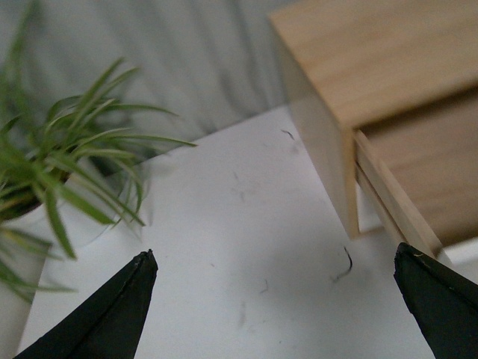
Relative to the hand, does the drawer at x=417, y=156 fall on the left or right? Use a full sentence.
Measured against the claw, the drawer at x=417, y=156 lies right.

